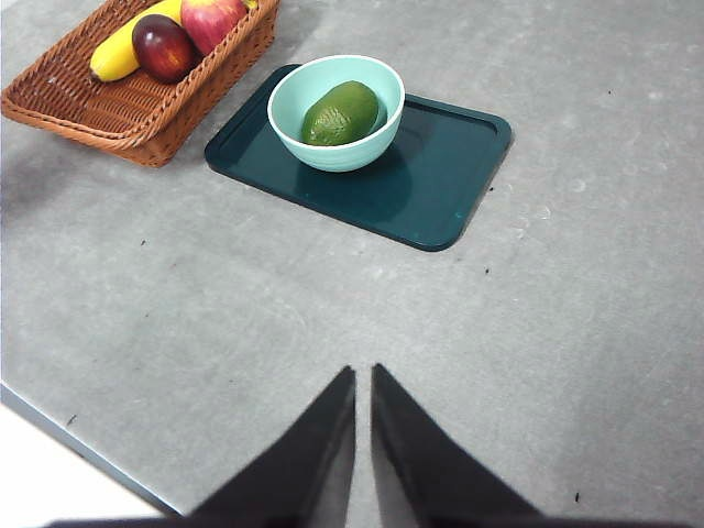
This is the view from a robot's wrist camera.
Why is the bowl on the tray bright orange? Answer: The bowl on the tray isn't orange; it is a light mint green.
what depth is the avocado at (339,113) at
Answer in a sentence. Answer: As far as I can tell, the avocado at (339,113) is 17.3 in from the camera.
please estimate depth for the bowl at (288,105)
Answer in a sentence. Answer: The distance from the camera to the bowl at (288,105) comes out to 18.0 in.
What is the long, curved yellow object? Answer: It is a banana.
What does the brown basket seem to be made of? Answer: It seems to be made of woven wicker or a similar wicker-like material.
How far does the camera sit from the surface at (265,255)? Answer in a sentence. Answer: As far as I can tell, the surface at (265,255) is 16.6 in from the camera.
